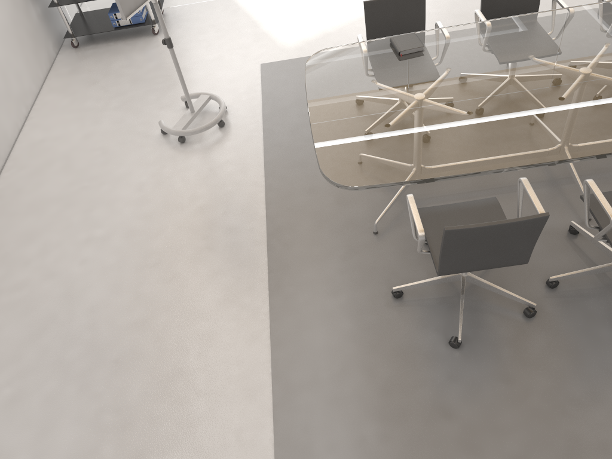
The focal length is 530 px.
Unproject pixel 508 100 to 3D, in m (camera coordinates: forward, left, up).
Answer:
(2.78, -1.06, 0.67)

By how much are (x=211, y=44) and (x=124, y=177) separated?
1901mm

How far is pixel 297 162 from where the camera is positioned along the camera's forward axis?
377 centimetres

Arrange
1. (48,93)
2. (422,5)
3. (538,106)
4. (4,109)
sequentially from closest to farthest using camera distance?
(538,106) → (422,5) → (4,109) → (48,93)

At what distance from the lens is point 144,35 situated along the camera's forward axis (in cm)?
546

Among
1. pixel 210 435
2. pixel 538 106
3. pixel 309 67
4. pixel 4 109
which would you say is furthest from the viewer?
pixel 4 109

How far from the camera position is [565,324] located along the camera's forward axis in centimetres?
266

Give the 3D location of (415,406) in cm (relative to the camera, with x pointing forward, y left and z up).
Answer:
(248, -51, -83)

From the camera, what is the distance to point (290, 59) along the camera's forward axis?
4748mm

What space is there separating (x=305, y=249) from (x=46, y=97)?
319 cm

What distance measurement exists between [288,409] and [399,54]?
6.98 ft

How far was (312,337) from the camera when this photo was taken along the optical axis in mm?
2801

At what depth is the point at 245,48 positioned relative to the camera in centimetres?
500

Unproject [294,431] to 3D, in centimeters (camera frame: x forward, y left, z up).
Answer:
(248, 5, -94)

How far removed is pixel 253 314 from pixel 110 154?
6.62 feet

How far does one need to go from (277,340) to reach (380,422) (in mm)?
685

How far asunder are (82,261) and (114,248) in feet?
0.69

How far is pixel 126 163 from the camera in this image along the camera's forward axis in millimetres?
4038

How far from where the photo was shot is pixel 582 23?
10.4 feet

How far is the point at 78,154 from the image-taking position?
4200 mm

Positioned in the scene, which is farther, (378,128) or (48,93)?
(48,93)

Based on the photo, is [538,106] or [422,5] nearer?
[538,106]
